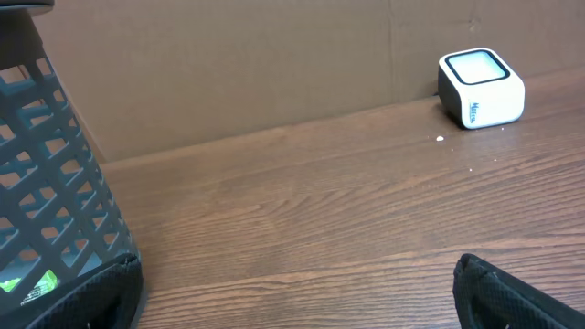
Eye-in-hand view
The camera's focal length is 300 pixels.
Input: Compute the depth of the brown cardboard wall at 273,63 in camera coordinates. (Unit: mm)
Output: 576 mm.
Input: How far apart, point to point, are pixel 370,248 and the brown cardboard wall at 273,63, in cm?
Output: 40.8 cm.
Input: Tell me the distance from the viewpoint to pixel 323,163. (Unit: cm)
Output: 47.0 cm.
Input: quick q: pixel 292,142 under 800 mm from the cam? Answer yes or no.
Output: Yes.
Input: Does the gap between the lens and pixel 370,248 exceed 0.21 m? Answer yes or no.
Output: Yes.
